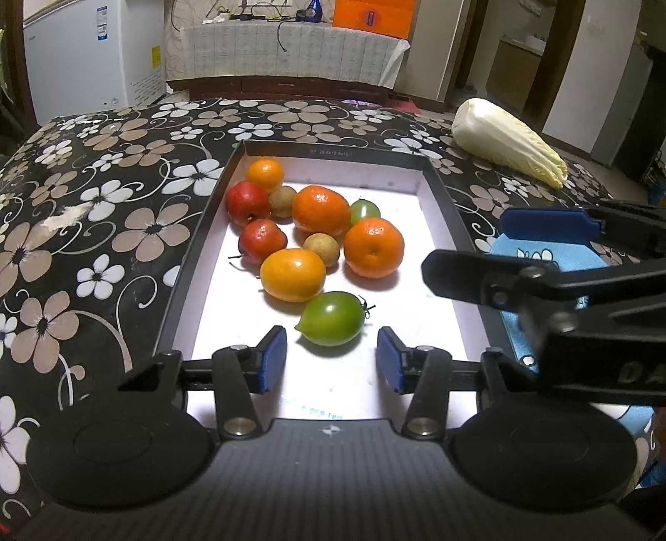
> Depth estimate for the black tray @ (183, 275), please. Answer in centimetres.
About 15.2 centimetres
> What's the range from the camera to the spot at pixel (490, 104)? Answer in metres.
About 0.355 metres
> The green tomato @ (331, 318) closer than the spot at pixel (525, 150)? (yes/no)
Yes
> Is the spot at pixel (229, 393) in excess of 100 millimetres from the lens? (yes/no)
No
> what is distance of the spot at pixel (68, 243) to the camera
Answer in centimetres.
About 19.9 centimetres
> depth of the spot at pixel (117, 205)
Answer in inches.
About 9.4 inches
